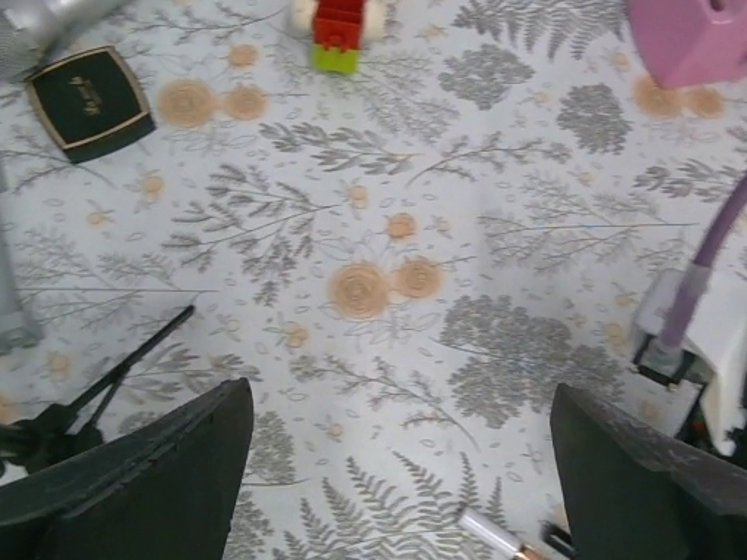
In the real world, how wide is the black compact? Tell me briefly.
Roughly 0.07 meters.

